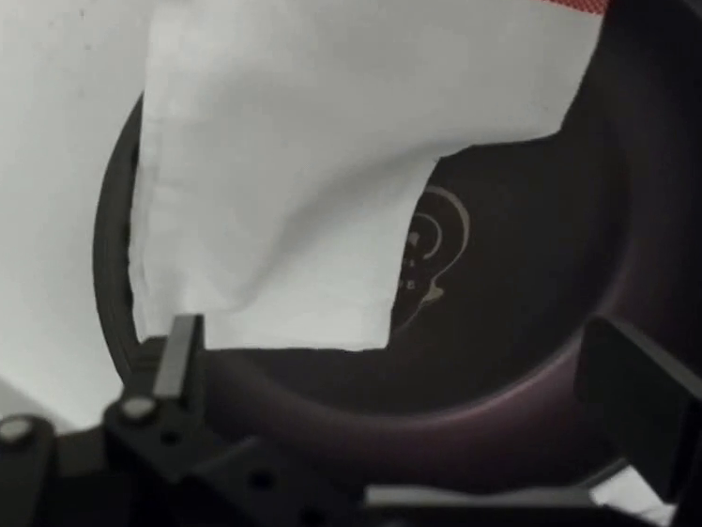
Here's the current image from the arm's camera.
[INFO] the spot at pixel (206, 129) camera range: 10 inches
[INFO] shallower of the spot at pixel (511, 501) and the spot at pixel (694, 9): the spot at pixel (511, 501)
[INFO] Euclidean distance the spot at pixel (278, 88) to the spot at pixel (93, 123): 5 inches
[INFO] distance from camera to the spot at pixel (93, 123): 13 inches
